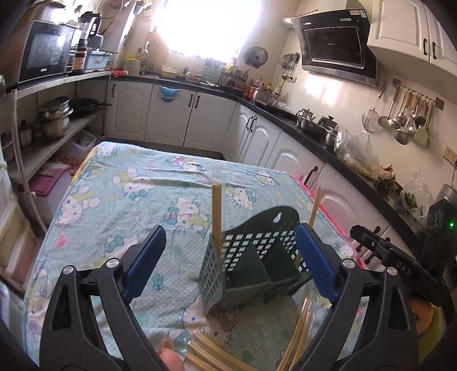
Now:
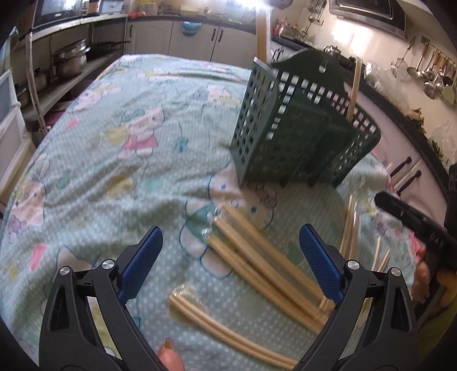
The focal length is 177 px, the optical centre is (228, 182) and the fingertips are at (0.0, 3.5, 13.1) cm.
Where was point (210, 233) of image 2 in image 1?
[186, 351]
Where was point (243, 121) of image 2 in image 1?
[206, 269]
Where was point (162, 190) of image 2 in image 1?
[149, 323]
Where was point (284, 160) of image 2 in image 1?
[239, 299]
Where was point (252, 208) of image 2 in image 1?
[215, 332]
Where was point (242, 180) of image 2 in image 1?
[206, 314]
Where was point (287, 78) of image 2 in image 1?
[241, 237]
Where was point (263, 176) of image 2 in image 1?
[223, 308]
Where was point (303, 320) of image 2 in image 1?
out of view
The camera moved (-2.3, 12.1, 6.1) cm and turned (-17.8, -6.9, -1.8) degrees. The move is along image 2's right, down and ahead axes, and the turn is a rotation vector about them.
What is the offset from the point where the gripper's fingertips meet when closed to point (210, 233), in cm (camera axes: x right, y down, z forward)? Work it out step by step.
Same point in image 1: (186, 351)
Lens distortion: too large to triangulate
Depth by eye ≈ 15.2 cm
Right of the camera ≈ -1.6 cm
Down from the camera ≈ 4.6 cm
From the fingertips = (right, down, depth) - fingertips = (-1.6, 4.6, 15.2) - (0.0, 3.5, 13.1) = (-1.6, 1.1, 2.1) cm
Would closing now pinch that exact spot? no
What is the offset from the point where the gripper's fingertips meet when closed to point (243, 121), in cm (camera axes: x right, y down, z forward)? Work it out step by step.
Same point in image 1: (206, 269)
Lens distortion: too large to triangulate
Depth by eye ≈ 18.7 cm
Right of the camera ≈ 1.7 cm
Down from the camera ≈ -6.8 cm
From the fingertips = (right, down, depth) - fingertips = (1.7, -6.8, 18.7) - (0.0, 3.5, 13.1) = (1.7, -10.3, 5.6) cm
Would closing now pinch that exact spot? no
